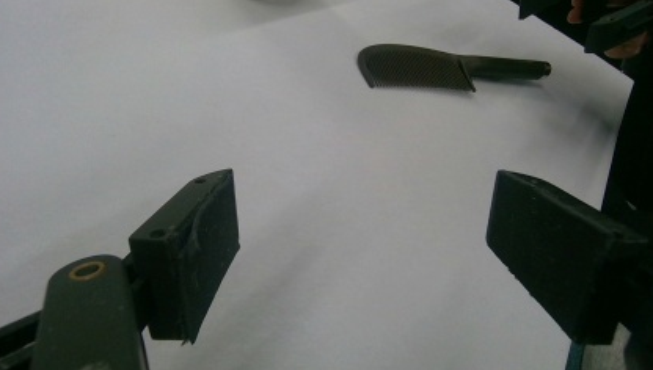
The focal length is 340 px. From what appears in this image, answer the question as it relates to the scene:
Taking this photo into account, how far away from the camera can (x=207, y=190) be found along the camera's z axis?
0.276 ft

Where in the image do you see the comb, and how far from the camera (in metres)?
(435, 68), 0.300 metres

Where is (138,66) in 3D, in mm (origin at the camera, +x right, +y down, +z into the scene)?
(-113, -72, 205)

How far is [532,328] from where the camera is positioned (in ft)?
0.608

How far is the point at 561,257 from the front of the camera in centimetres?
7.6

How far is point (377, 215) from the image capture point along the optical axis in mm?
196

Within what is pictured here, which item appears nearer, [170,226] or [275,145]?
[170,226]

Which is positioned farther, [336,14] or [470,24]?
[470,24]

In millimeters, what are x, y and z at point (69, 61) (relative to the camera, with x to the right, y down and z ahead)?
(-145, -70, 192)

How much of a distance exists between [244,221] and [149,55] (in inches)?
5.12

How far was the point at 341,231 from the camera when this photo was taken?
182mm

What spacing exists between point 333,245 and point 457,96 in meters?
0.198

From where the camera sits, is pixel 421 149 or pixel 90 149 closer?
pixel 90 149

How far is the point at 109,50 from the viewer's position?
0.205 m

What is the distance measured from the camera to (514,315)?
18.6cm

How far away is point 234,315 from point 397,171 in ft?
0.435

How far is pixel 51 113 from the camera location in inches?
6.68

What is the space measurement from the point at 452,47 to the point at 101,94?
1.035ft
